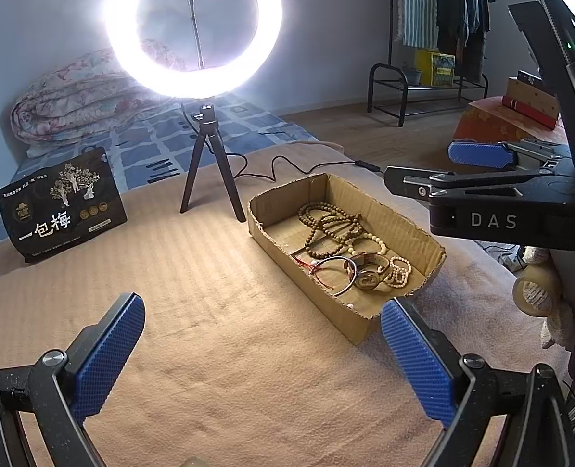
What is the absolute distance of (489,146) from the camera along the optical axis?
17.9 centimetres

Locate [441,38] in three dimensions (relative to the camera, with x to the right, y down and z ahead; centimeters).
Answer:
(131.3, -154.3, 178.6)

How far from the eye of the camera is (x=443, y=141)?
1625 mm

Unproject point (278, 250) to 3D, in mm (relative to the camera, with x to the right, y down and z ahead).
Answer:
(-12, 22, 379)

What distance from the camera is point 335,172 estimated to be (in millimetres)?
641

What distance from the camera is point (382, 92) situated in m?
2.132

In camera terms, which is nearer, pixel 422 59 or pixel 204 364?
pixel 204 364

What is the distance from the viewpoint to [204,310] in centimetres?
36.6

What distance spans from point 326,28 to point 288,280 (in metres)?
1.957

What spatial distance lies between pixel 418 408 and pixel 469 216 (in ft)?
0.842

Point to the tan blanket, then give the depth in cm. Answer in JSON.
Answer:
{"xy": [211, 295], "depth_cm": 38.5}

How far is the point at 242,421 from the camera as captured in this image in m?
0.258

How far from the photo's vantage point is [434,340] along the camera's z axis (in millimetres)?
82

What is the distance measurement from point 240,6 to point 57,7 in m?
1.248

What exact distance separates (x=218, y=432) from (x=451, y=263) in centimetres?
40.5

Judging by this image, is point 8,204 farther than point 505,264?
No

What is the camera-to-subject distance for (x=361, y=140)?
5.235 feet

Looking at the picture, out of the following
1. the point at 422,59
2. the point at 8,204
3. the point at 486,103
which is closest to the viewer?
the point at 8,204
